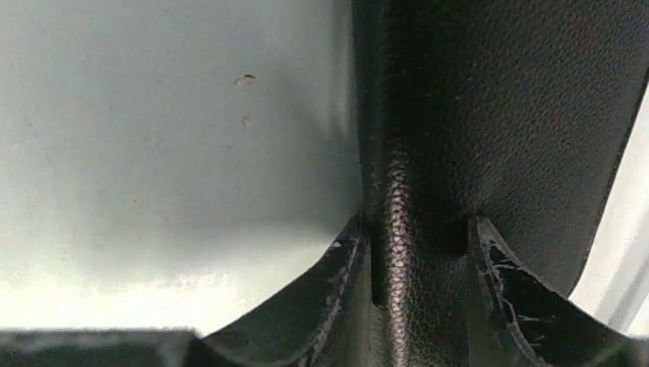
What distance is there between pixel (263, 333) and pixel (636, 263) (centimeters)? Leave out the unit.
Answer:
39.8
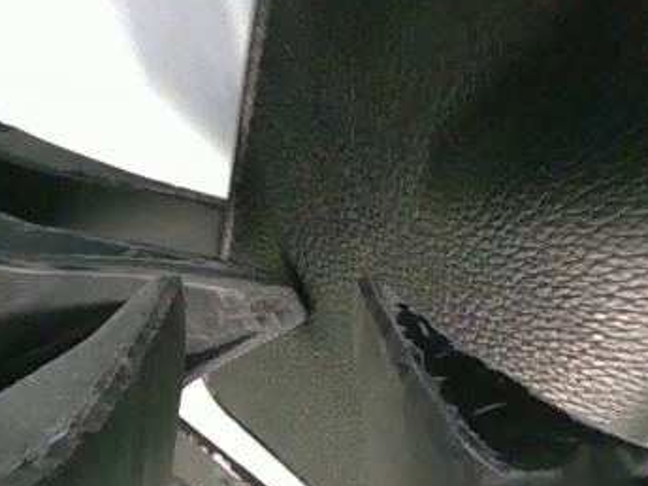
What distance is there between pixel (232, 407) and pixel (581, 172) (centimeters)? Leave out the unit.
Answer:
15.0
